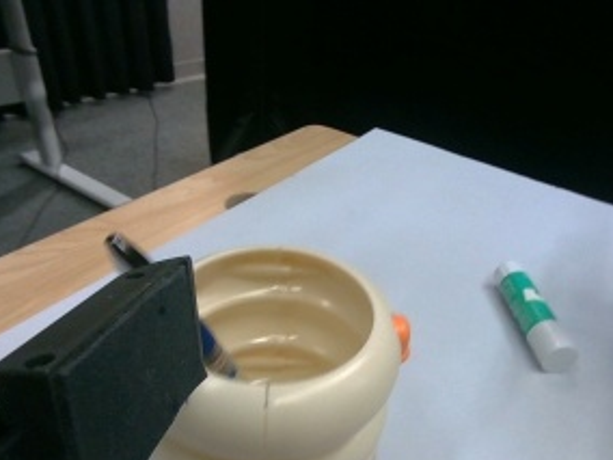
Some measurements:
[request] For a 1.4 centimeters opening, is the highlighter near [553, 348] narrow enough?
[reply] no
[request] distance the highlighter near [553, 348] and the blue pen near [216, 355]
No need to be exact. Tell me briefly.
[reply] Straight-line distance, the highlighter near [553, 348] to the blue pen near [216, 355]: 22 centimeters.
